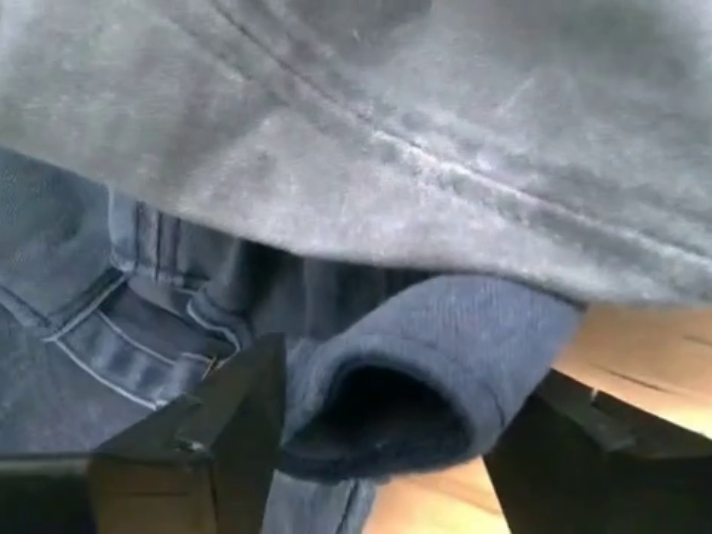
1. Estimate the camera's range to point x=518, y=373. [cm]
7.8 cm
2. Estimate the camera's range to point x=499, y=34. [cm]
7.9 cm
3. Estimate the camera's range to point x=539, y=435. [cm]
7.4 cm
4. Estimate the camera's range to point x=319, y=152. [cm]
9.0 cm
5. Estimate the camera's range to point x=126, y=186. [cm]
8.7 cm
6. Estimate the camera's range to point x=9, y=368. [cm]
15.1 cm
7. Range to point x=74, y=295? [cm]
14.3 cm
